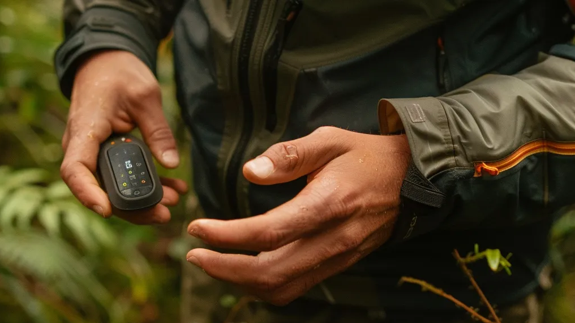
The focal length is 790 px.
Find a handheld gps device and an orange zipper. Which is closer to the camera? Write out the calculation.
Handheld gps device: pixel (128, 173), depth ≈ 63.8 cm
Orange zipper: pixel (542, 149), depth ≈ 56.6 cm
Comparison: 56.6 < 63.8
Closer to the camera: orange zipper
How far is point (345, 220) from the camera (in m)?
0.501
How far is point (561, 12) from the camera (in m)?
0.649
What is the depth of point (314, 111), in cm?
61.6
